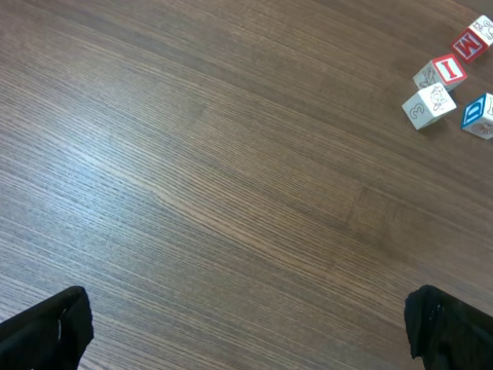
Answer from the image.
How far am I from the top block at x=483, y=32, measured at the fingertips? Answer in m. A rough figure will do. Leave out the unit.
0.40

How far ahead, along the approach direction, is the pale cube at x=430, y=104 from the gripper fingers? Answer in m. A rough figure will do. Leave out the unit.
0.24

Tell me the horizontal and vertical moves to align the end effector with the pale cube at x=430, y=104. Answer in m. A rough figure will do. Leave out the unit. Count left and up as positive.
(-0.17, 0.00)

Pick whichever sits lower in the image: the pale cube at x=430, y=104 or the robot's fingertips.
the robot's fingertips

